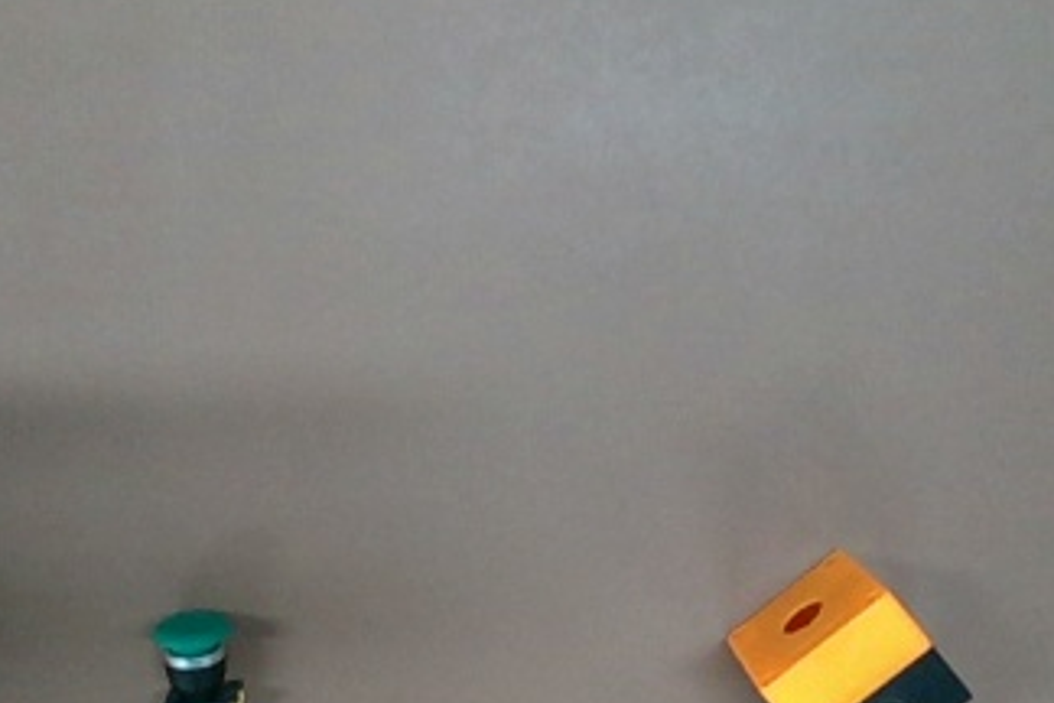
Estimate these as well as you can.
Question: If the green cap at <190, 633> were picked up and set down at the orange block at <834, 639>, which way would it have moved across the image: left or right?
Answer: Right

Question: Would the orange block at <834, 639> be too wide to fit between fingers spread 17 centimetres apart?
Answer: No

